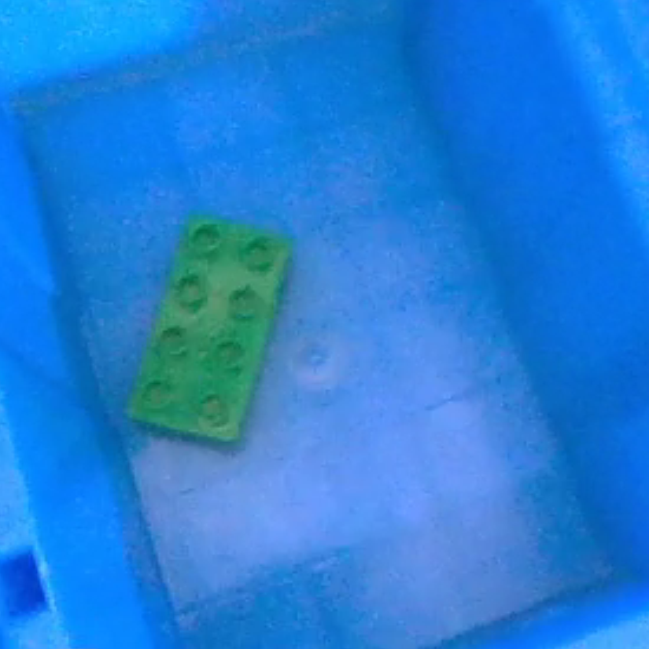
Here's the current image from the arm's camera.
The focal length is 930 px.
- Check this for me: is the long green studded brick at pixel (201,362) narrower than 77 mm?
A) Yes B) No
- A
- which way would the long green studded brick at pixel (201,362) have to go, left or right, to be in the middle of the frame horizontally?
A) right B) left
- A
